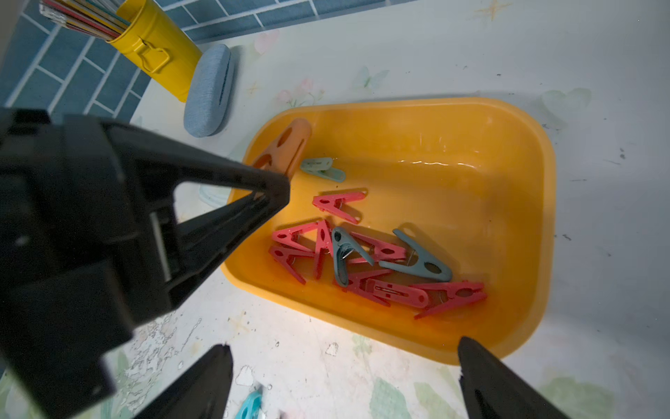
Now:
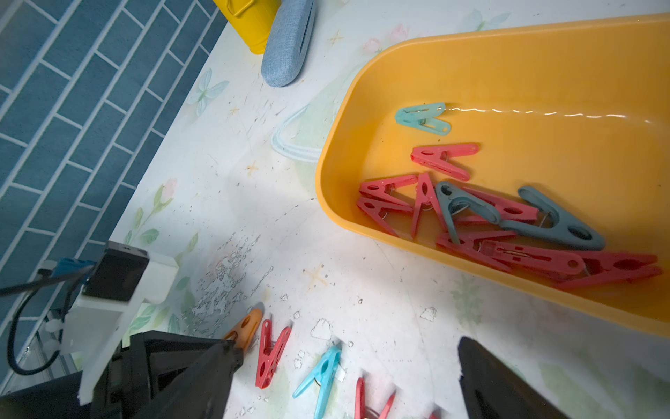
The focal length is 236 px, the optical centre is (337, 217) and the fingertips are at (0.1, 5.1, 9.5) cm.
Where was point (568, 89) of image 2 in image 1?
[427, 144]
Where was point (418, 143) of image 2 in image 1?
[321, 190]
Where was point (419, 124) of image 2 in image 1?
[320, 173]
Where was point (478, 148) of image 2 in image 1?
[366, 193]
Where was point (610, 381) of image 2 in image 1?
[462, 391]
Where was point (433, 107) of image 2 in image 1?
[324, 161]
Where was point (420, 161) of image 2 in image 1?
[320, 208]
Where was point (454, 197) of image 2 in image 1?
[341, 243]
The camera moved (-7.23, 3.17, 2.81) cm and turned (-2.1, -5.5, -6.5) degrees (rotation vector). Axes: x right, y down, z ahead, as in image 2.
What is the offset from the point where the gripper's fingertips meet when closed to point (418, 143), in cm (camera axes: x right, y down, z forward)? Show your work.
In image 1: (321, 190)
Lens distortion: small
With the camera's turn undone = (321, 190) rotated by (2.1, 5.5, 6.5) degrees = (347, 181)
Disparity in x = 347 − 418 = -71 px
Pixels from centre = 347 − 337 = 10 px
Depth = (focal length × move right − pixels from centre × move ahead) ÷ disparity = (236 × (-7.23) − 10 × 2.81) ÷ (-71) = (-1706.28 − 28.1) ÷ (-71) = -1734.38 ÷ (-71) = 24.4 cm
Right of the camera ≈ 8.4 cm
Down from the camera ≈ -7.1 cm
From the fingertips = (right, down, depth) − fingertips = (8.4, -7.1, 24.4) − (0.1, 5.1, 9.5) = (8.3, -12.2, 14.9) cm
Between the fingers? no
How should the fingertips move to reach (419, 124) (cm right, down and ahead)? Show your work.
In image 1: (320, 173)
Lens distortion: small
With the camera's turn undone = (320, 173) rotated by (2.1, 5.5, 6.5) degrees = (348, 164)
Disparity in x = 348 − 419 = -71 px
Pixels from centre = 348 − 337 = 11 px
Depth = (focal length × move right − pixels from centre × move ahead) ÷ disparity = (236 × (-7.23) − 11 × 2.81) ÷ (-71) = (-1706.28 − 30.91) ÷ (-71) = -1737.19 ÷ (-71) = 24.5 cm
Right of the camera ≈ 8.5 cm
Down from the camera ≈ -9.0 cm
From the fingertips = (right, down, depth) − fingertips = (8.5, -9.0, 24.5) − (0.1, 5.1, 9.5) = (8.4, -14.1, 15.0) cm
Between the fingers? no
